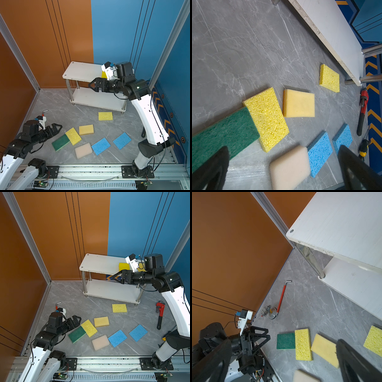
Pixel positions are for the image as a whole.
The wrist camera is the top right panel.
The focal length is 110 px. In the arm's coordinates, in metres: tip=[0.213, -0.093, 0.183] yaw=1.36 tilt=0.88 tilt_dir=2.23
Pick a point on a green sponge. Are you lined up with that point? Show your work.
Green sponge: pixel (218, 137)
Spot straight below the gripper: (235, 128)
Error right in the picture ~ -0.027 m
Error up in the picture ~ -0.011 m
Picture right, in the arm's axes = (cos(yaw), sin(yaw)) = (cos(1.36), sin(1.36)) = (0.209, 0.978)
Picture up, in the arm's axes = (-sin(yaw), cos(yaw)) = (-0.978, 0.209)
Move = error right * picture right + error up * picture up = -0.027 * (0.209, 0.978) + (-0.011) * (-0.978, 0.209) = (0.005, -0.029) m
New position = tip + move = (0.213, -0.093) + (0.005, -0.029) = (0.218, -0.122) m
Distance to move = sqrt(0.005**2 + (-0.029)**2) = 0.029 m
Lined up (within 0.02 m)? 0.029 >= 0.02, so no
